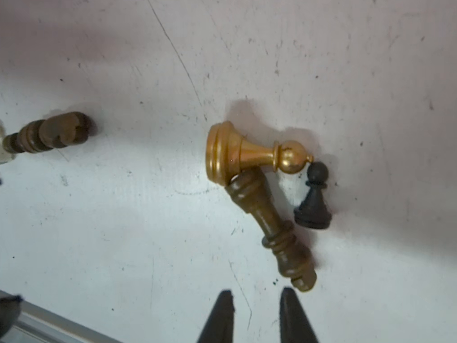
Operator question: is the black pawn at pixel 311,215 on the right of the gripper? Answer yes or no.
Yes
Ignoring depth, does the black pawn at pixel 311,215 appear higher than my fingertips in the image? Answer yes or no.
Yes
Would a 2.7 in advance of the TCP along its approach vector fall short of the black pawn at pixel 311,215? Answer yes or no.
No
